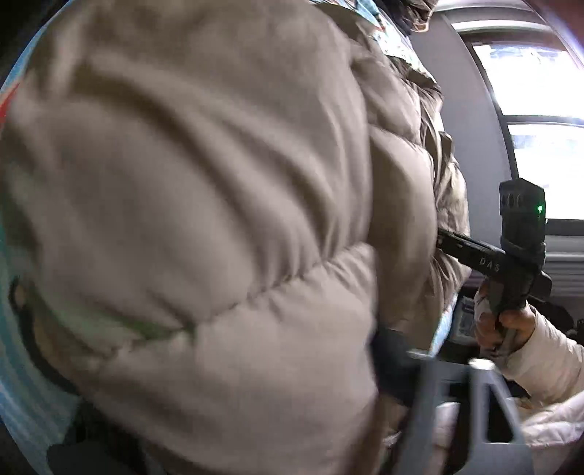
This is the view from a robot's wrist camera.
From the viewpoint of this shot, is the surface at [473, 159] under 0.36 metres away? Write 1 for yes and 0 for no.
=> 0
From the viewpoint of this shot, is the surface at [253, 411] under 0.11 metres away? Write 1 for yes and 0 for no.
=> 1
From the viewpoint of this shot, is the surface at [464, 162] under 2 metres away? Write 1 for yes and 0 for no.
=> 1
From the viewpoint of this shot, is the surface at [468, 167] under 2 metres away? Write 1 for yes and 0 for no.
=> 1
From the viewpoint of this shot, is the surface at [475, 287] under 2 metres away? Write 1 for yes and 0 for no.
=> 1
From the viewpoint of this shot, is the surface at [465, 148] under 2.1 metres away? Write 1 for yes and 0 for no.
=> 1
